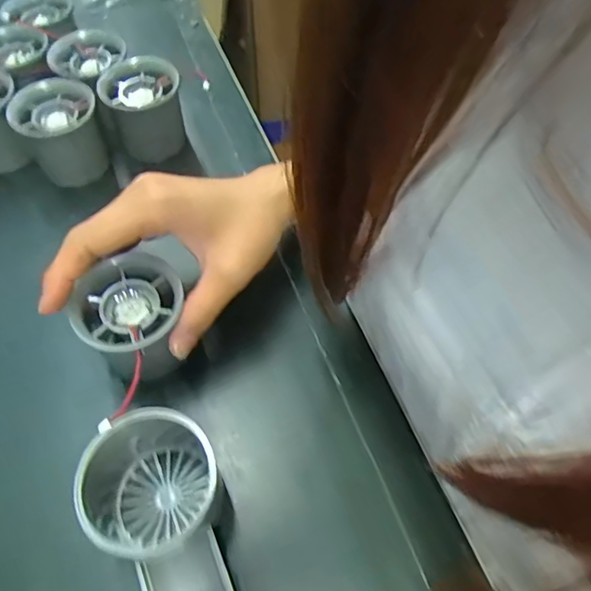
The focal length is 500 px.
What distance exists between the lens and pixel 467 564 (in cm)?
23.1

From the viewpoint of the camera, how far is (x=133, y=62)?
35.4 centimetres

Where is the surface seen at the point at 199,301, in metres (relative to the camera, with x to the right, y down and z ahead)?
(-0.048, 0.003, 0.247)

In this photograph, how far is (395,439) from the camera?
0.907 ft

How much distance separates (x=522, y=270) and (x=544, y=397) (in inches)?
1.49

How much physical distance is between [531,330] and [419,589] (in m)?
0.269

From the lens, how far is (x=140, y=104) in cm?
35.5

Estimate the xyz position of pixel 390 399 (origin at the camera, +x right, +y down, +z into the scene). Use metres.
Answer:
(0.054, 0.060, 0.285)

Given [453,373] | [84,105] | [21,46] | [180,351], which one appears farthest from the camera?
[21,46]

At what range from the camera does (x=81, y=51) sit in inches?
14.67

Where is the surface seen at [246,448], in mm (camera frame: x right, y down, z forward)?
(-38, 117, 378)

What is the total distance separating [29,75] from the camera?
1.184 feet

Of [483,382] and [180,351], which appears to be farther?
[180,351]

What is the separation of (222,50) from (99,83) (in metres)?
0.174

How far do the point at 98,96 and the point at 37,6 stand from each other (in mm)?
149

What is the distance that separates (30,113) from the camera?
335 mm

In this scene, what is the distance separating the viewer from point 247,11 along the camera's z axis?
17.57 inches

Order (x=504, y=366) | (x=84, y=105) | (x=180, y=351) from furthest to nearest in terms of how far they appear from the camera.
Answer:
(x=84, y=105), (x=180, y=351), (x=504, y=366)

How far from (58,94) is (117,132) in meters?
0.048

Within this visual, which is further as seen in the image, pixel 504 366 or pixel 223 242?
pixel 223 242

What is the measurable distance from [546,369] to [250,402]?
268 millimetres

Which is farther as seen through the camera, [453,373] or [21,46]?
[21,46]

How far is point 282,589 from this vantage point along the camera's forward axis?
34.6 cm
